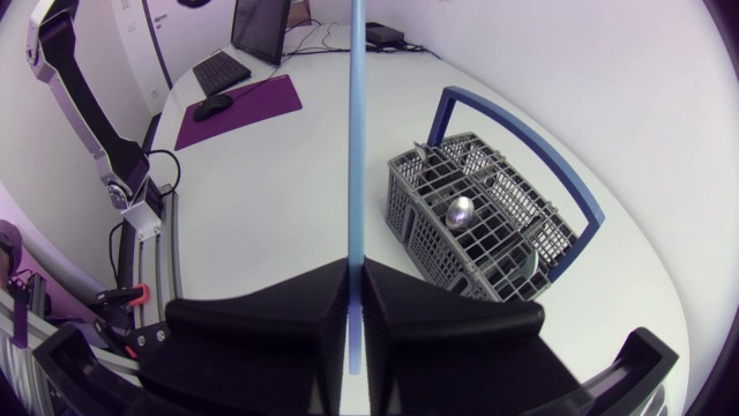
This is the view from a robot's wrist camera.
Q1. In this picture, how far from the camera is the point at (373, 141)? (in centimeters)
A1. 52.2

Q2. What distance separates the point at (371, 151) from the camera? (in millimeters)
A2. 501

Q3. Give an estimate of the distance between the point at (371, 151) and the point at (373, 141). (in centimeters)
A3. 3.4

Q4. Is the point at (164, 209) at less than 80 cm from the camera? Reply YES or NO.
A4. YES

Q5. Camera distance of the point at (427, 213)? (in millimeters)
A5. 259

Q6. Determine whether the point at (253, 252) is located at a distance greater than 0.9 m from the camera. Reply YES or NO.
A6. NO

